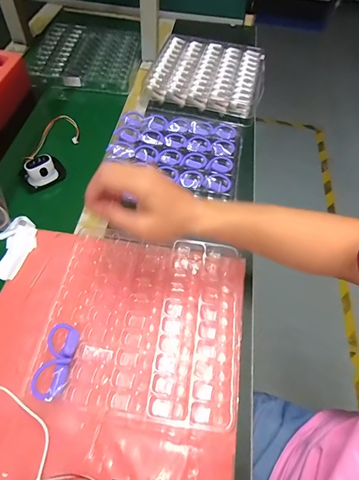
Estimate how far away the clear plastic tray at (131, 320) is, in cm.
43.7
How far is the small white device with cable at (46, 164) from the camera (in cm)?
61.8
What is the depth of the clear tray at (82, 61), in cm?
81.8
